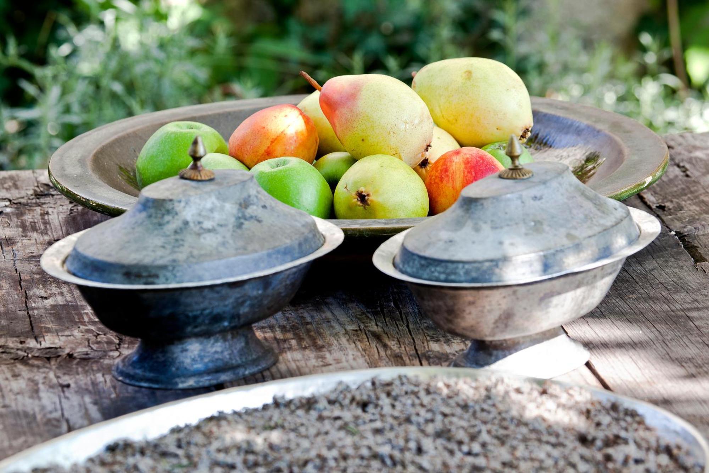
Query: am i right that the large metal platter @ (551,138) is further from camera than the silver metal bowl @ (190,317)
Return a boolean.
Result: true
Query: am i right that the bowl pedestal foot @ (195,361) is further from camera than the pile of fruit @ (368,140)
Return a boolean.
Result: false
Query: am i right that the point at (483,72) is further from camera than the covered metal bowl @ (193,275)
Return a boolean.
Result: true
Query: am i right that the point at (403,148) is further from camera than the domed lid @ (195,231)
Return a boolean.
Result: true
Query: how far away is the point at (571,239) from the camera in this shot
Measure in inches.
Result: 32.6 in
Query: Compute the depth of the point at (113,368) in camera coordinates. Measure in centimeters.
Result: 90.4 cm
